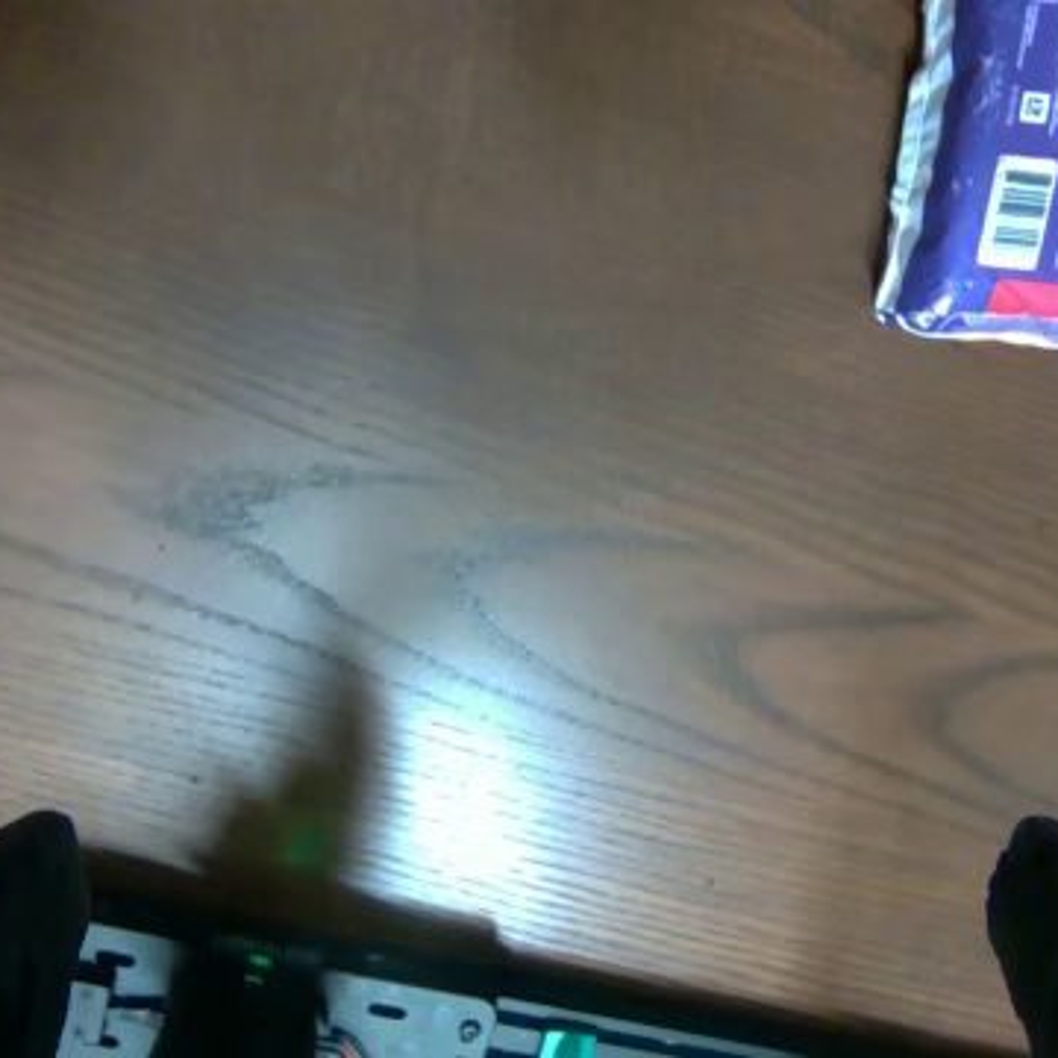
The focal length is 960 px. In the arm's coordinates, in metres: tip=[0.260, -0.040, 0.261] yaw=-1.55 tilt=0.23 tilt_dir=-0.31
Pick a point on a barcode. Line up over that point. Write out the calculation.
Barcode: pixel (1027, 174)
Where the gripper would land: (475, 449)
Offset right in the image ≈ 0.169 m
Offset up in the image ≈ 0.095 m
Image right, in the arm's axes = (cos(yaw), sin(yaw)) = (cos(-1.55), sin(-1.55)) = (0.021, -1.000)
Image up, in the arm's axes = (-sin(yaw), cos(yaw)) = (1.000, 0.021)
Move = offset right * image right + offset up * image up = 0.169 * (0.021, -1.000) + 0.095 * (1.000, 0.021) = (0.099, -0.167) m
Goal = tip + move = (0.260, -0.040) + (0.099, -0.167) = (0.359, -0.207) m
Distance to move = sqrt(0.099^2 + (-0.167)^2) = 0.194 m
Already lined up (within 0.02 m)? 0.194 >= 0.02, so no
